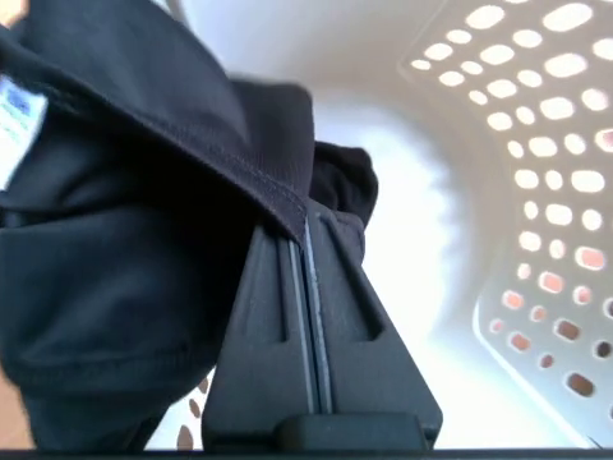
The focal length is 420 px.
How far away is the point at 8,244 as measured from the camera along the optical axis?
0.12 m

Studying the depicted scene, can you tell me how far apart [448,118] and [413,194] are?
92 mm

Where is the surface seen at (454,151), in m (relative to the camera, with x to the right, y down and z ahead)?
(0.155, -0.083, 0.449)

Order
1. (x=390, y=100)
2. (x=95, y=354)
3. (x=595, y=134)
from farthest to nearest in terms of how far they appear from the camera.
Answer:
(x=390, y=100), (x=595, y=134), (x=95, y=354)

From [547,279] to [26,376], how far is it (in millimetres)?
404

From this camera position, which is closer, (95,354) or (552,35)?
(95,354)

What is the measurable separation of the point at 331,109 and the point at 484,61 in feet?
0.53

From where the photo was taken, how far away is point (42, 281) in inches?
5.08

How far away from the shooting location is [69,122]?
123mm

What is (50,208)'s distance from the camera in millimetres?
127

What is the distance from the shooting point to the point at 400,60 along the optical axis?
1.234ft

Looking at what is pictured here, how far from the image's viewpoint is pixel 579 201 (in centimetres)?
34.9

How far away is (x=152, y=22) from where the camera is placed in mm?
143

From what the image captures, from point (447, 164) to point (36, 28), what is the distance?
41.5 cm

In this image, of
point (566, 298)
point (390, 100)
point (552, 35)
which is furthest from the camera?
point (390, 100)

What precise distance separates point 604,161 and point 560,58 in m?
0.09

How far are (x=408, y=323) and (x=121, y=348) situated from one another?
0.40 metres

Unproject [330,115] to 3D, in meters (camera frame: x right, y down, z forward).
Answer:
(0.025, -0.123, 0.448)

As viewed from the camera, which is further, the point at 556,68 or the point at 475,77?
the point at 475,77

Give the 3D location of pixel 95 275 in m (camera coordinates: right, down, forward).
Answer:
(-0.073, 0.016, 0.135)

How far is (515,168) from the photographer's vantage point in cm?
40.5

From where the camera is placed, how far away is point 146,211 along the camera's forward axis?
14.2 centimetres

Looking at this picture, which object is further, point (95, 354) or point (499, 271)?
point (499, 271)
